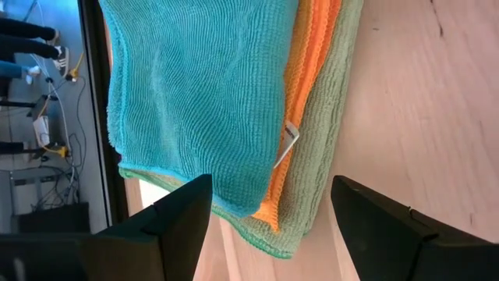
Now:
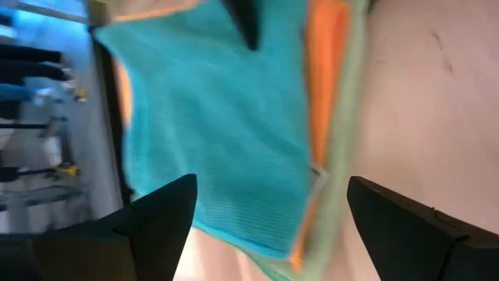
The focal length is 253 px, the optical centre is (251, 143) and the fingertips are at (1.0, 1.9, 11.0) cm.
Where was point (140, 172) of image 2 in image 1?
[119, 128]
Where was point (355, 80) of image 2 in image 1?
[349, 41]
